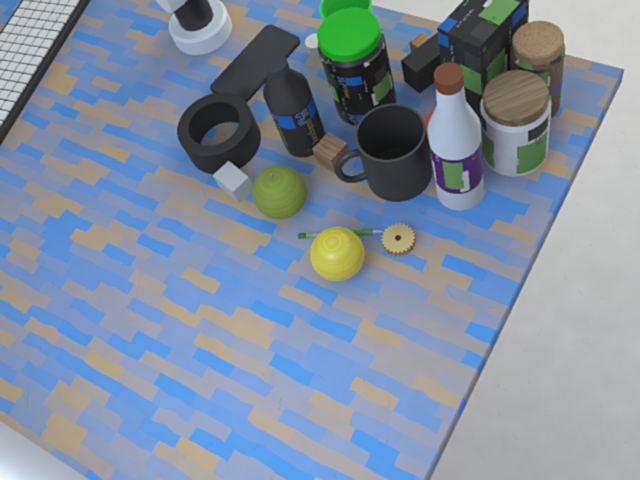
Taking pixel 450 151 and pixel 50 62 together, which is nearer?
pixel 450 151

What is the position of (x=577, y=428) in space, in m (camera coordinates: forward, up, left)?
(1.595, -0.400, -0.546)

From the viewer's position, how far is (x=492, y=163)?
966 millimetres

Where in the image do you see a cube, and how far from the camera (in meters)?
[330,151], 1.013 meters

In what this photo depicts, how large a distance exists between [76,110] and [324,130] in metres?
0.423

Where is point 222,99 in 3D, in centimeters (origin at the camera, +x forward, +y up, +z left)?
(108.1, 20.2, 14.0)

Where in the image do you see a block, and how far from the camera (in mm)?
(233, 182), 1026 mm

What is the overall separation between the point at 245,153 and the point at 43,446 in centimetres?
46.5

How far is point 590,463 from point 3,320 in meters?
1.177

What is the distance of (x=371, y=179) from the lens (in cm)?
97.2

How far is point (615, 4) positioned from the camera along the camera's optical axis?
2106 mm

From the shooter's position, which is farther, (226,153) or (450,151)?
(226,153)

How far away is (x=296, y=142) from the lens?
1029 millimetres

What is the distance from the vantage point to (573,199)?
185.0cm

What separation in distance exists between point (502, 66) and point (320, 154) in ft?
0.856

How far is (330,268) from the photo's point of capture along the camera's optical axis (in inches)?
35.79

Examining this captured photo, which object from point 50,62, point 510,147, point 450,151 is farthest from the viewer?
point 50,62

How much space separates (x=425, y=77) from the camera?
1.052 metres

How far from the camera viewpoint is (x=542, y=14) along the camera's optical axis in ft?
7.039
